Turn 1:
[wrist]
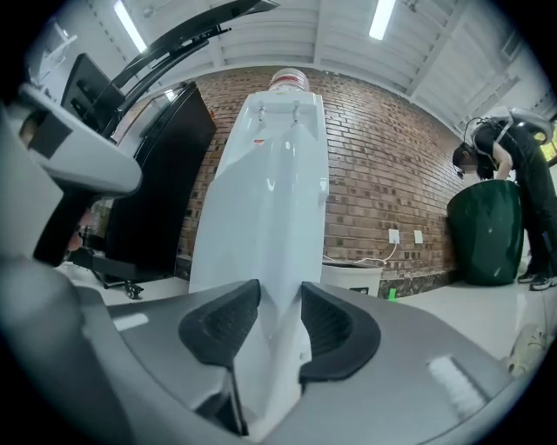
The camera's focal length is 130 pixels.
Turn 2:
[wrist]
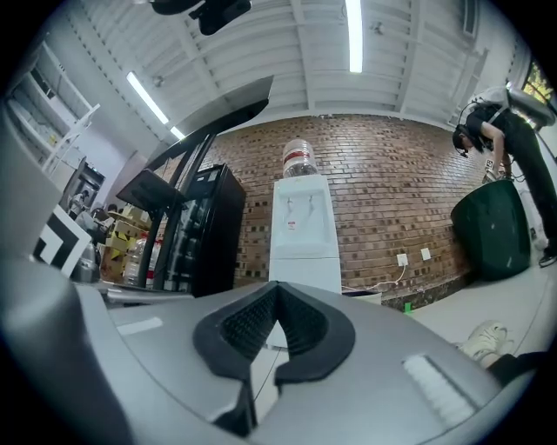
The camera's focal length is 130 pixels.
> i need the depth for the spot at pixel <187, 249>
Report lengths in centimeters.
about 62.8 cm
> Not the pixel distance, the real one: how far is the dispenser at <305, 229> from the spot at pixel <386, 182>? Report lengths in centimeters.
about 103.2 cm
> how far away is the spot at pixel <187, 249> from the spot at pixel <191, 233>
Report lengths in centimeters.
about 9.3 cm
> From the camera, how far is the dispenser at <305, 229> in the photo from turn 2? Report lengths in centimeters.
about 61.0 cm
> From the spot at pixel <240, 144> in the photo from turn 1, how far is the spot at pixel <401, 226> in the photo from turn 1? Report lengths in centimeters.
about 100.5 cm
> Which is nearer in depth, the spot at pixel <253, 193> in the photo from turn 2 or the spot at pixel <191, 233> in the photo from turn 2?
the spot at pixel <191, 233> in the photo from turn 2
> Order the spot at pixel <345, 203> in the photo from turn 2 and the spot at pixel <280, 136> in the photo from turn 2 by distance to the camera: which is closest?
the spot at pixel <345, 203> in the photo from turn 2
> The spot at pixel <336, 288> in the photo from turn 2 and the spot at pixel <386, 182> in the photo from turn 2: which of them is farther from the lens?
the spot at pixel <386, 182> in the photo from turn 2
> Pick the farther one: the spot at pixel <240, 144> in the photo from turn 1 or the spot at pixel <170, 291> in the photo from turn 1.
the spot at pixel <170, 291> in the photo from turn 1
